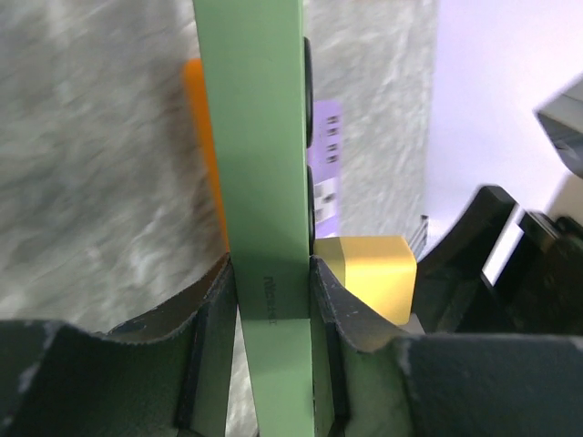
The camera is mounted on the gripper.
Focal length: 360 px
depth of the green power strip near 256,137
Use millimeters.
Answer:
108
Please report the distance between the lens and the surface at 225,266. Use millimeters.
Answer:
127
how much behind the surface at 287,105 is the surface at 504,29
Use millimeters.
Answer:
425
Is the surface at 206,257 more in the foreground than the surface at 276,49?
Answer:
No
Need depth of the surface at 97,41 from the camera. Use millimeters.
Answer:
155
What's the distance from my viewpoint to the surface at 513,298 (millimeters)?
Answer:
178
